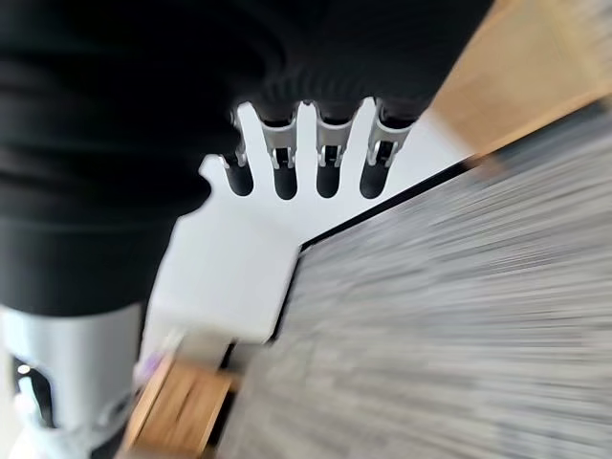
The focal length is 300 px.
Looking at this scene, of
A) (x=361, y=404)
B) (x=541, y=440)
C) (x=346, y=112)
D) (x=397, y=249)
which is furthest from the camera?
(x=397, y=249)

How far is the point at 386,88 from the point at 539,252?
791 mm

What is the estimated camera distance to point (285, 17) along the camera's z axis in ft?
0.20

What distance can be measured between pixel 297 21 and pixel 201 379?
1.57m

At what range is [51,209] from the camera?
63 mm

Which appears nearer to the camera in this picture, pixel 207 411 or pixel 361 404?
pixel 361 404

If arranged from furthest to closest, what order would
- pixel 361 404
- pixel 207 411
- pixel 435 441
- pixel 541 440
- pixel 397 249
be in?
pixel 207 411
pixel 397 249
pixel 361 404
pixel 435 441
pixel 541 440

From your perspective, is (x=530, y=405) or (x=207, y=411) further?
(x=207, y=411)

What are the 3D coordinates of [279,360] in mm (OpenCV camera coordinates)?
(-59, 575, 1498)

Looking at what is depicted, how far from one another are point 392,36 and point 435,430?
85.2 cm

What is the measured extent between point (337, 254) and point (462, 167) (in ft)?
2.16

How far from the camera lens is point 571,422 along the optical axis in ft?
1.66

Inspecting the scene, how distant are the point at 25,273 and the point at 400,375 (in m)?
0.94

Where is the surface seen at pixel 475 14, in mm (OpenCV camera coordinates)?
(43, -53, 69)

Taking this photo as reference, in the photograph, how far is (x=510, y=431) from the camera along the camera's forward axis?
0.58m

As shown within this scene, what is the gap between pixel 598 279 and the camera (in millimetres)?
561

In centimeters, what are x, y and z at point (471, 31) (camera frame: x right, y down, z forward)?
(4.4, -5.3, 7.4)

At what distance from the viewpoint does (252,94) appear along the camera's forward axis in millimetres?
72

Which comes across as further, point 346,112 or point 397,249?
point 397,249

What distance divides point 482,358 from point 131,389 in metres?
0.78

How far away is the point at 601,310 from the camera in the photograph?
53.9 cm

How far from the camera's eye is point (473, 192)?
910mm

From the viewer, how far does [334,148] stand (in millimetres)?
169
